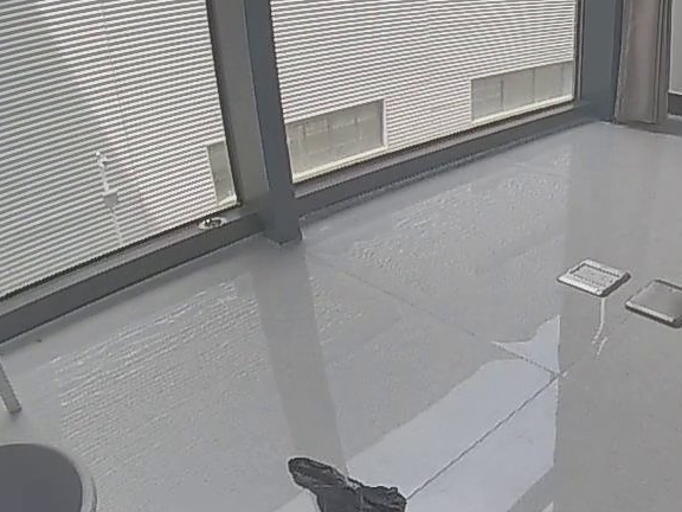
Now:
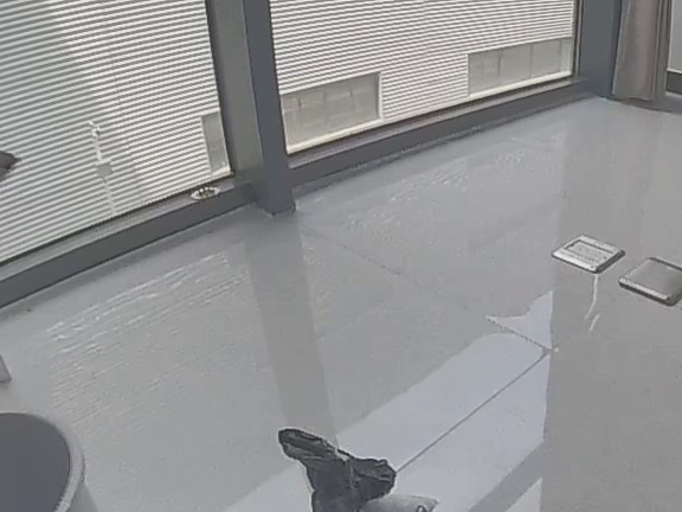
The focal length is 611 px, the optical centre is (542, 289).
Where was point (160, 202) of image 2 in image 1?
[168, 232]
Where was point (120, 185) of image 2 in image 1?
[127, 215]
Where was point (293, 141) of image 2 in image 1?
[298, 170]
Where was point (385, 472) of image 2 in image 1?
[395, 499]
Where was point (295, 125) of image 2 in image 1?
[300, 153]
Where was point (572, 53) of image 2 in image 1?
[574, 78]
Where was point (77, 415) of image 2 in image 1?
[87, 445]
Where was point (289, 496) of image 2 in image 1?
out of view
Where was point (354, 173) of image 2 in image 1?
[360, 201]
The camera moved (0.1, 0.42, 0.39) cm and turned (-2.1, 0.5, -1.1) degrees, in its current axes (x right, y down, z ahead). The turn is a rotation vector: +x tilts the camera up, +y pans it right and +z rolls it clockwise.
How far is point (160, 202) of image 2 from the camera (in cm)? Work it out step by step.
Same point in image 1: (168, 232)
Lens distortion: too large to triangulate
Estimated depth ≈ 127.8 cm
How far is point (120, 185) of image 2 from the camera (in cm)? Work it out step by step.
Same point in image 1: (127, 215)
Lens distortion: too large to triangulate
Estimated depth ≈ 119.2 cm
